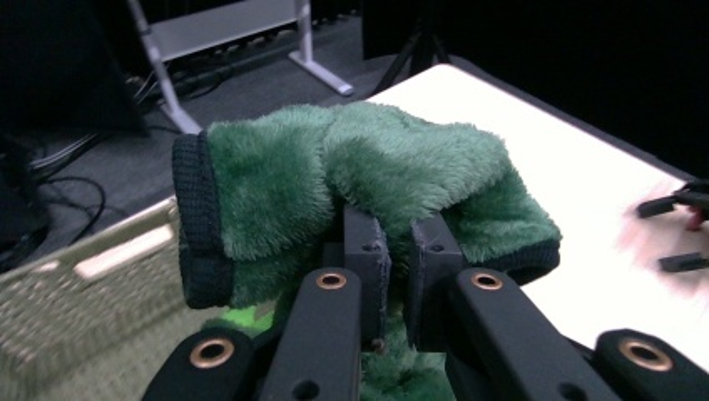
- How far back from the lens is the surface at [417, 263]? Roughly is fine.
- ~8 centimeters.
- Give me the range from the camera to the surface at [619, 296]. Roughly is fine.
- ~42 centimeters.
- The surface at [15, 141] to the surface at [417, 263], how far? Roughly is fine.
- ~187 centimeters.
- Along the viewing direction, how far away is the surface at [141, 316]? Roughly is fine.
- ~38 centimeters.
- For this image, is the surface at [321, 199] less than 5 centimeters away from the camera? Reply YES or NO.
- NO.
